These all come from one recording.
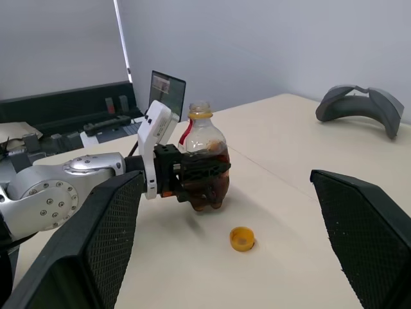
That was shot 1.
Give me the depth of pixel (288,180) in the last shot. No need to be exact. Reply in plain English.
Pixel (288,180) in the last shot has a depth from the camera of 43 cm.
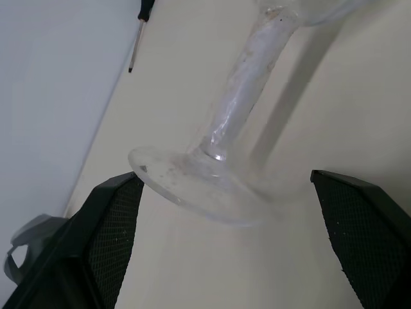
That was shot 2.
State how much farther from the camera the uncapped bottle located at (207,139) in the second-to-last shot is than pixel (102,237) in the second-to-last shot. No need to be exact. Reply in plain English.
Seen from the camera, the uncapped bottle located at (207,139) in the second-to-last shot lies further off than pixel (102,237) in the second-to-last shot by about 25 cm.
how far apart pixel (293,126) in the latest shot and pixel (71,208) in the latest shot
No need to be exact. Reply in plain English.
Between pixel (293,126) in the latest shot and pixel (71,208) in the latest shot, the distance is 59 cm.
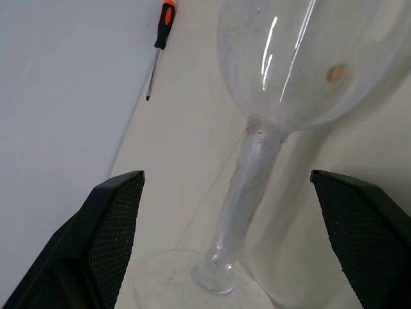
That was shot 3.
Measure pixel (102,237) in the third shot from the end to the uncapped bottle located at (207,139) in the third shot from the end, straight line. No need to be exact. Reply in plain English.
Between pixel (102,237) in the third shot from the end and the uncapped bottle located at (207,139) in the third shot from the end, the distance is 26 cm.
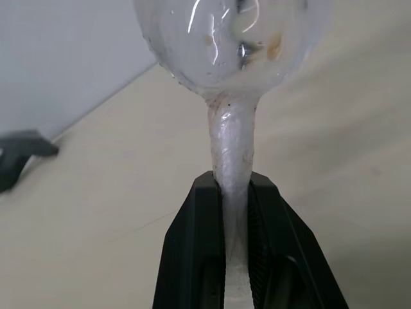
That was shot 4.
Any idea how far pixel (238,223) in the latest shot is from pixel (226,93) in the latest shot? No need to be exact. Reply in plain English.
Pixel (226,93) in the latest shot lies at a distance from pixel (238,223) in the latest shot of about 4 cm.
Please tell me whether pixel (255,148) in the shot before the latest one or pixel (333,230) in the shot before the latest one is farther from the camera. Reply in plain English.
Given pixel (255,148) in the shot before the latest one and pixel (333,230) in the shot before the latest one, the farther one from the lens is pixel (255,148) in the shot before the latest one.
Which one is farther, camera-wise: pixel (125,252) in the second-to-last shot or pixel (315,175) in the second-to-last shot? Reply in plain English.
Of pixel (125,252) in the second-to-last shot and pixel (315,175) in the second-to-last shot, the more remote from the camera is pixel (315,175) in the second-to-last shot.
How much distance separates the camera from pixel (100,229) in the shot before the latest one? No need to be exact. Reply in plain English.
Pixel (100,229) in the shot before the latest one has a depth from the camera of 6 cm.
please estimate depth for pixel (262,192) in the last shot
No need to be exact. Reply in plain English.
The distance between the lens and pixel (262,192) in the last shot is 7 cm.
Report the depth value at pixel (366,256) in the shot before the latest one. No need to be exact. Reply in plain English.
The camera sees pixel (366,256) in the shot before the latest one at a depth of 7 cm.
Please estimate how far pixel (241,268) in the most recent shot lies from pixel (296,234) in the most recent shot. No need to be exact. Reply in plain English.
In the real scene, pixel (241,268) in the most recent shot and pixel (296,234) in the most recent shot are separated by 2 cm, point to point.
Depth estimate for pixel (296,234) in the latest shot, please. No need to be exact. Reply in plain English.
Pixel (296,234) in the latest shot appears at a camera distance of 6 cm.
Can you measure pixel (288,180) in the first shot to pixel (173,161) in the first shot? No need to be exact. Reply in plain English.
The Euclidean distance from pixel (288,180) in the first shot to pixel (173,161) in the first shot measures 22 cm.
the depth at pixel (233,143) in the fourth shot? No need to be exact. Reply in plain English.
The distance between the lens and pixel (233,143) in the fourth shot is 8 cm.
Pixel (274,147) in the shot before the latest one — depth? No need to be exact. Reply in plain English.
The distance between the lens and pixel (274,147) in the shot before the latest one is 11 cm.
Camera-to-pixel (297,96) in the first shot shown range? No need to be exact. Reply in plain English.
Pixel (297,96) in the first shot shown lies at roughly 80 cm from the camera.
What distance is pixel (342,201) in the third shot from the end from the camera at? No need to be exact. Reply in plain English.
The z-distance from the camera to pixel (342,201) in the third shot from the end is 8 cm.
